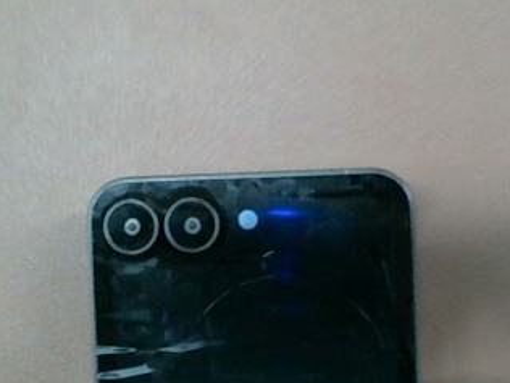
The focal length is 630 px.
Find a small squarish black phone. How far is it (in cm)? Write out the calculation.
Position in the image: (259, 357)
Endpoints: (97, 363), (415, 351)
Apparent size = √((415 − 97)² + (363 − 351)²) = 318 px
Physical size ≈ 7.1 cm
Distance = focal length × physical size ÷ apparent size = 630 × 7.1 ÷ 318 = 14.1 cm
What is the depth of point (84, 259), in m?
0.179
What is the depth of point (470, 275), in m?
0.181
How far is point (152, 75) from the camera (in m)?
0.178
